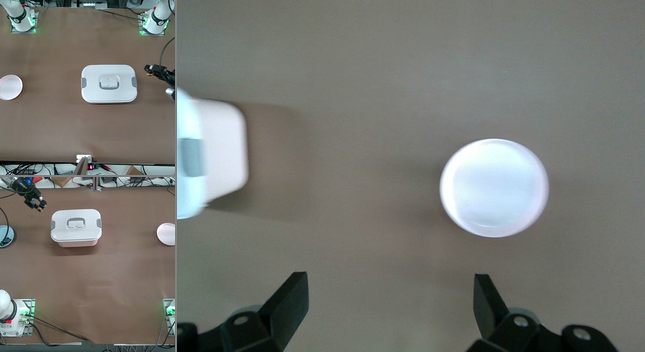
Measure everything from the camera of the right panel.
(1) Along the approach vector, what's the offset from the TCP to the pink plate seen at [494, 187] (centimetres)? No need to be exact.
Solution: 36 centimetres
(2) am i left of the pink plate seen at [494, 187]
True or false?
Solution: True
